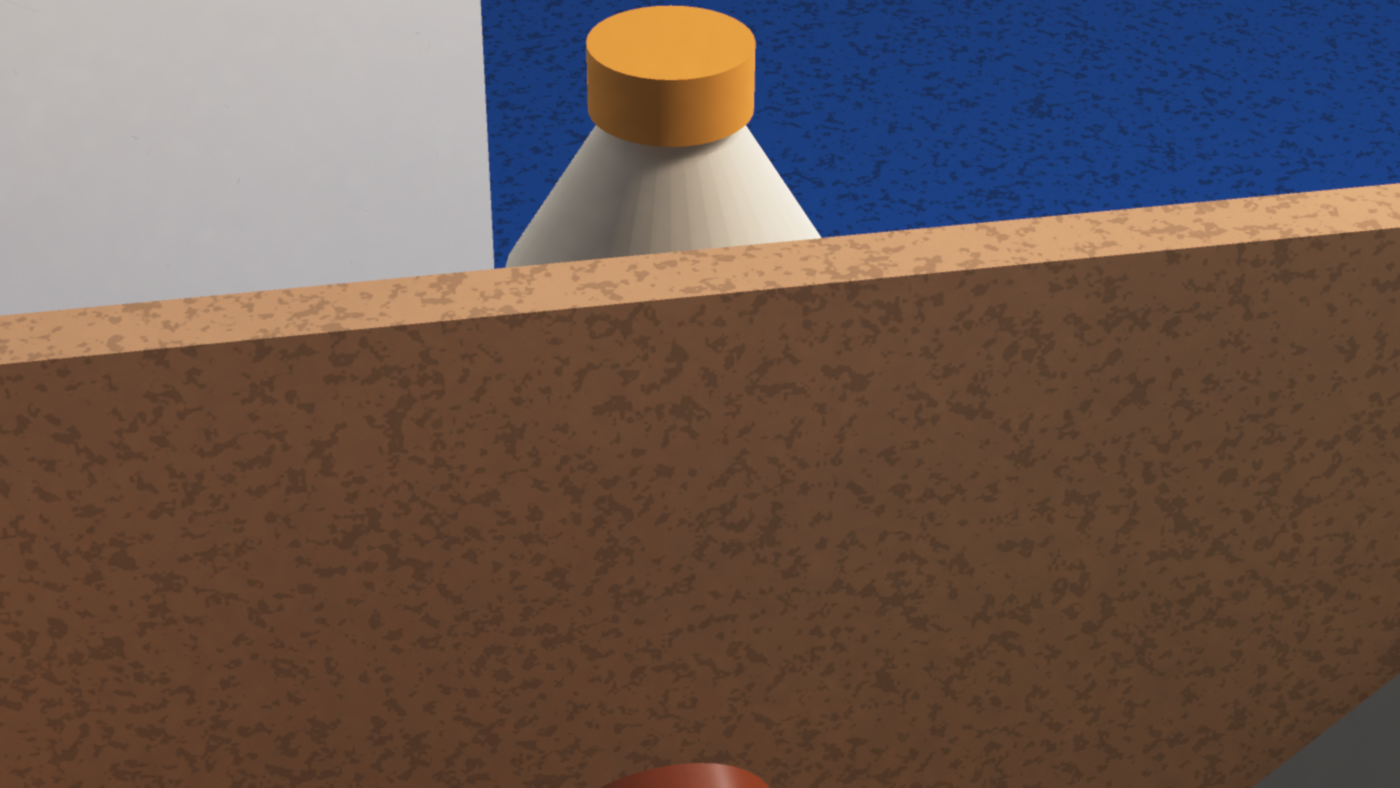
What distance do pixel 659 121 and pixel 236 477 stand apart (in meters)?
0.12

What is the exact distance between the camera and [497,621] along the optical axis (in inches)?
12.96

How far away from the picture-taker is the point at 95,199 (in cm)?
61.2

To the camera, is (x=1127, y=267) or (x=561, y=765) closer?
(x=1127, y=267)

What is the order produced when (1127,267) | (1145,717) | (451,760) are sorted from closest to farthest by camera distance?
(1127,267), (451,760), (1145,717)

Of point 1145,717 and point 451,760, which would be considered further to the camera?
point 1145,717

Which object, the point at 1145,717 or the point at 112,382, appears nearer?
the point at 112,382

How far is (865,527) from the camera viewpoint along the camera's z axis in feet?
1.09

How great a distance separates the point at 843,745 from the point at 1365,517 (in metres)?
0.09

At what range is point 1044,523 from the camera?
33.9 centimetres

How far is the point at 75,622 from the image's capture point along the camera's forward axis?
0.31 m

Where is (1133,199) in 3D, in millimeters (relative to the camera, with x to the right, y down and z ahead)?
(421, -189, 2192)

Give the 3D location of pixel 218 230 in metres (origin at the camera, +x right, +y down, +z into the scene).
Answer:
(-0.138, -0.047, 0.647)

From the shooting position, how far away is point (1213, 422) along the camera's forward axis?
0.33 meters

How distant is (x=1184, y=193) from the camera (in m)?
2.20

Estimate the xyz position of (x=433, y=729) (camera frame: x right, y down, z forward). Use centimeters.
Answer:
(-4.0, 5.0, 33.8)

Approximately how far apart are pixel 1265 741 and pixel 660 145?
0.14m

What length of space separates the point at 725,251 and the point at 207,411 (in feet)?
0.24

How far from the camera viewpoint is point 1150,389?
32.8 centimetres

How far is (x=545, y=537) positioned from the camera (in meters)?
0.32

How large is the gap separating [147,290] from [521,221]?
151.7 cm

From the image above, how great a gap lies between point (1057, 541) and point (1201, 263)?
5.0 cm

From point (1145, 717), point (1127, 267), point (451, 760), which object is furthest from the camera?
point (1145, 717)
